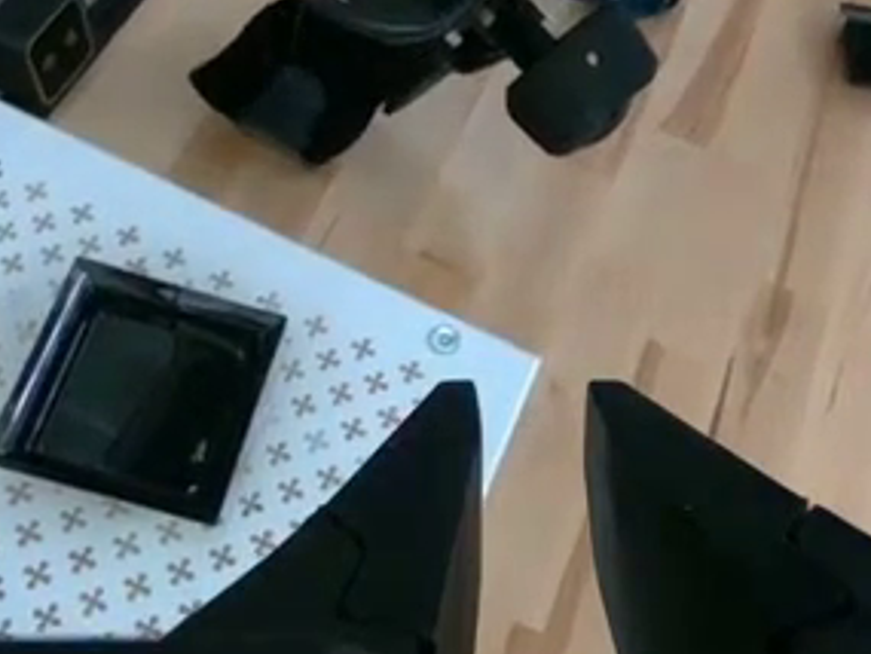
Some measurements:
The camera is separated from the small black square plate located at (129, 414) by 11 inches.
